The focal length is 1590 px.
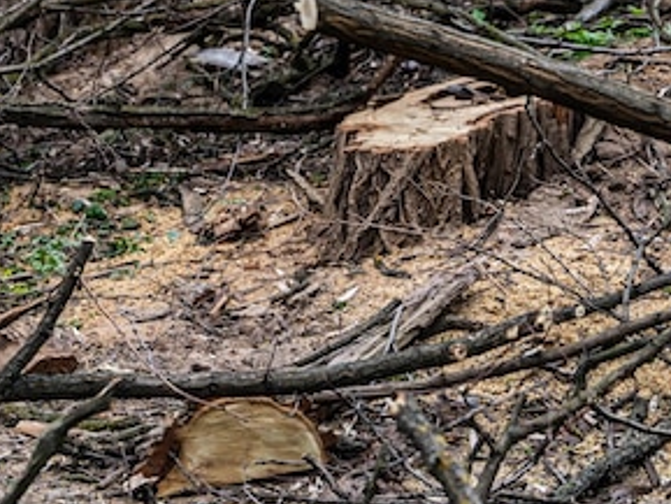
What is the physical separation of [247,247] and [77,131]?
3.92ft

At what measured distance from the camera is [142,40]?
25.2ft

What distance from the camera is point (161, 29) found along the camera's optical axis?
23.6 feet

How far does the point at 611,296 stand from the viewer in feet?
16.2

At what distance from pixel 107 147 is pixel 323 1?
3295 mm

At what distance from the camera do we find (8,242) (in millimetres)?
6577

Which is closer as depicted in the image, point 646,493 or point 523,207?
point 646,493

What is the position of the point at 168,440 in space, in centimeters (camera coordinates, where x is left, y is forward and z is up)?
(46, 437, -52)

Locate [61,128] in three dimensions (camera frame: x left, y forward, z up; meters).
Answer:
(1.19, 6.87, 0.54)

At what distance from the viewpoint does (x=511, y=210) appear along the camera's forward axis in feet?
20.0

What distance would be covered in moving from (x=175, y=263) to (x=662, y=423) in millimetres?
2279

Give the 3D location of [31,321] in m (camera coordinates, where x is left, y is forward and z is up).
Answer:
(1.12, 5.79, -0.26)

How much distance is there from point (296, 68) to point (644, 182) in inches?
68.4

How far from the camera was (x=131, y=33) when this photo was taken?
6977 mm

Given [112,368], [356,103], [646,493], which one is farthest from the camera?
[356,103]

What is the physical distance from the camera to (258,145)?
728 centimetres

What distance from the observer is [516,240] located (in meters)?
5.85

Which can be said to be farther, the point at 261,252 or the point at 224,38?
the point at 224,38

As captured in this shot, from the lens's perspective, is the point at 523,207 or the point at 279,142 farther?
the point at 279,142

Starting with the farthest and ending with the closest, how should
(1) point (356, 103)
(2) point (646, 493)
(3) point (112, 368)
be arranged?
(1) point (356, 103) → (3) point (112, 368) → (2) point (646, 493)

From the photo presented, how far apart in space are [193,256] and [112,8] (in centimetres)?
143

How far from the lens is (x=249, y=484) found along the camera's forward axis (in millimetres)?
4400

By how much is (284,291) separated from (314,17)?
1.86m
